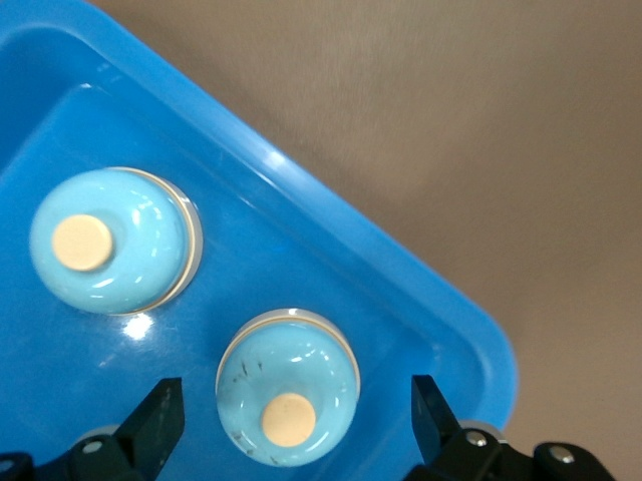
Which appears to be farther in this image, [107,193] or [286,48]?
[286,48]

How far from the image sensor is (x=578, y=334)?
198 mm

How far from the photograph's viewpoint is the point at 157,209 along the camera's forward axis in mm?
151

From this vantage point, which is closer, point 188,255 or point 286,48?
point 188,255

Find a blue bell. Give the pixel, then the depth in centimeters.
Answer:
(288, 399), 14.5 centimeters

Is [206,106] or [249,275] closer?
[206,106]

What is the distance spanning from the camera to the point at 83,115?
0.571 ft

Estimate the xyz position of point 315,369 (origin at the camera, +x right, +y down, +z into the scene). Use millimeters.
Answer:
(-3, 50, 152)

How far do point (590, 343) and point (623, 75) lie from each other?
137 mm

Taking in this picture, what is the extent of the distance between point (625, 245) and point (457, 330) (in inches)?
4.40

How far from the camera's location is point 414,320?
17.6 centimetres

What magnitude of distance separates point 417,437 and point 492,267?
0.09 m

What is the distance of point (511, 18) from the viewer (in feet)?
0.62

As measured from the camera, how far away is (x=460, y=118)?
190 mm

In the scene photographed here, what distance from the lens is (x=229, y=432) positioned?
157 millimetres

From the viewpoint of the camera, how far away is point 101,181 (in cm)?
14.7

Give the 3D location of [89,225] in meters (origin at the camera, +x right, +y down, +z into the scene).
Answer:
(-0.082, -0.006, 0.135)

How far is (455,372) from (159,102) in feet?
0.56
